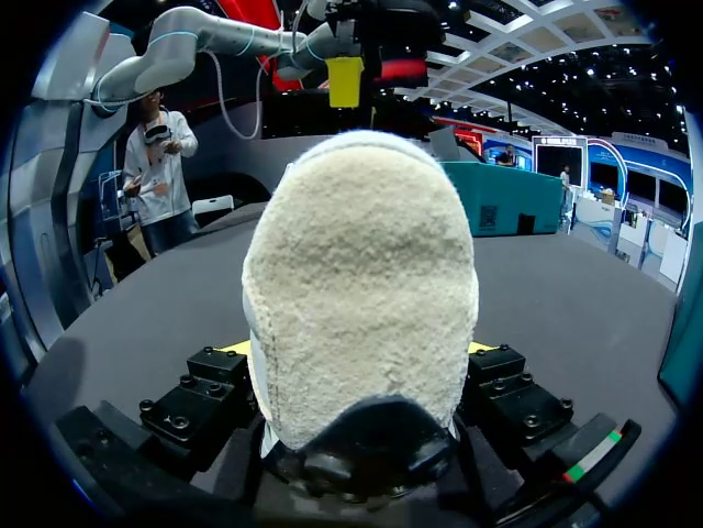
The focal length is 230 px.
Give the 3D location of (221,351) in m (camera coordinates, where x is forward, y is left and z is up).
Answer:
(0.078, 0.054, -0.040)

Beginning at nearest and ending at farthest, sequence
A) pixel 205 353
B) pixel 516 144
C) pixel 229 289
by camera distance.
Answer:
1. pixel 205 353
2. pixel 229 289
3. pixel 516 144

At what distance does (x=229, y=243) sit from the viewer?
1.307 ft

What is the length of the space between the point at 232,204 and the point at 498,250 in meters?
2.260

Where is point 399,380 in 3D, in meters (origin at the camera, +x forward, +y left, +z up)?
(0.051, -0.011, -0.031)

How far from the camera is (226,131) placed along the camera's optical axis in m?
2.158

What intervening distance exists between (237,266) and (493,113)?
7.740 metres

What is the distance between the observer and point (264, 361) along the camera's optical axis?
5.3 centimetres

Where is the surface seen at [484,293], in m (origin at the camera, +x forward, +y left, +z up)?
(0.216, -0.138, -0.041)

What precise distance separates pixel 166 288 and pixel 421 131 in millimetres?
2839

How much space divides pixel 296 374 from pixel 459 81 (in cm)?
712.8

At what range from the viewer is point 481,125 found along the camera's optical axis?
528.0cm

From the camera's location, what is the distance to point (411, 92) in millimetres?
5117

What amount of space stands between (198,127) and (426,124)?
279.6 cm

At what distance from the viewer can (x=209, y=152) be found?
7.191 ft

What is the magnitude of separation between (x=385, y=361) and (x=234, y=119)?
2.961 metres

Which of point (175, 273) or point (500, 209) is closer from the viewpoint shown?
point (175, 273)

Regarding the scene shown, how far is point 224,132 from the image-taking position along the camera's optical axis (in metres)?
2.157

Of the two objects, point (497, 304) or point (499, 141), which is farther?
point (499, 141)

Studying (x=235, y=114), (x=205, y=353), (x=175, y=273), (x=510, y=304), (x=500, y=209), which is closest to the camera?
(x=205, y=353)

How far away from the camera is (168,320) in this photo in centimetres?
17.0

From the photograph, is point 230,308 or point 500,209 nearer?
point 230,308

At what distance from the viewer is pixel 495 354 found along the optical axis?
7.2 centimetres
